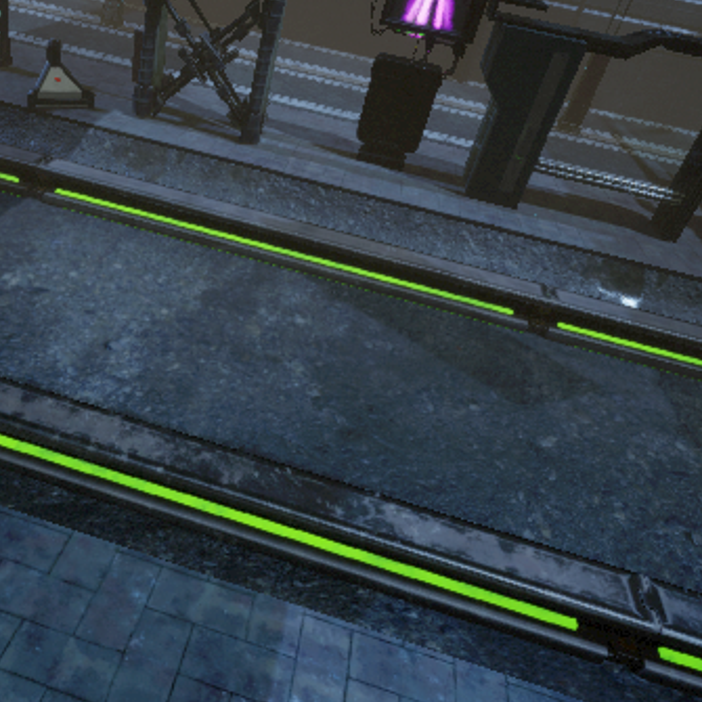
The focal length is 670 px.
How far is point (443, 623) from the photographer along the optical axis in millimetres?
7277

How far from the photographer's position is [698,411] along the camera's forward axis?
12.5m

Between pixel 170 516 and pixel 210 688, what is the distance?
8.31ft

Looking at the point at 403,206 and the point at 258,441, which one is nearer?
the point at 258,441

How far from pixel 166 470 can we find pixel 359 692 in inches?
114

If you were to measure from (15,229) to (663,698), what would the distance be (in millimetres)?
11457

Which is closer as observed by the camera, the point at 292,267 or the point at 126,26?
the point at 292,267

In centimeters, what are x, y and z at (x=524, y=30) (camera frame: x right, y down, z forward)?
(317, -615, 1349)

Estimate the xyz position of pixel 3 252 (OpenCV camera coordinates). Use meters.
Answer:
(-6.05, -1.71, 10.67)

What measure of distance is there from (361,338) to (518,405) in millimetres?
2635

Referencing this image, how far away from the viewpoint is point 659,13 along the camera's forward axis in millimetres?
25063

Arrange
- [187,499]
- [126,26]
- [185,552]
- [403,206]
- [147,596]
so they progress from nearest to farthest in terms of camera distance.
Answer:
[147,596] → [185,552] → [187,499] → [403,206] → [126,26]

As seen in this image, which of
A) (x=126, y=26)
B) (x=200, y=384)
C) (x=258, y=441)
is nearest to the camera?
(x=258, y=441)

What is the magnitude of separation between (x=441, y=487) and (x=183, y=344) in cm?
421

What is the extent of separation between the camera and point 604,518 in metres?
9.52

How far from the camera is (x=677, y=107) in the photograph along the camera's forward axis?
2690 centimetres

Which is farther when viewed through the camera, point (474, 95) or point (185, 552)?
point (474, 95)

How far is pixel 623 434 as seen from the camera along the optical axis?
11.3 metres

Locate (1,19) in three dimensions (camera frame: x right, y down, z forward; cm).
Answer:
(-846, -804, 1469)

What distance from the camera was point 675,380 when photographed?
13.2m

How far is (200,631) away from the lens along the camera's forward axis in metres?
5.23

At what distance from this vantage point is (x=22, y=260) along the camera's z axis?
418 inches

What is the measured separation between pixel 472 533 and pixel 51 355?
594 cm
